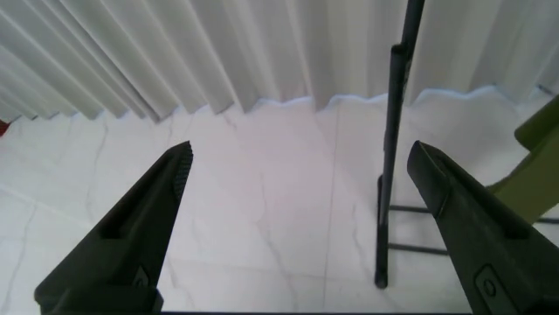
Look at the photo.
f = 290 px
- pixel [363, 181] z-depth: 44 inches.
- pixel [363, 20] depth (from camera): 40 inches.
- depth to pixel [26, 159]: 64 inches.
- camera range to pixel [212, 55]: 47 inches.
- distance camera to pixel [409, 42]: 17 inches.
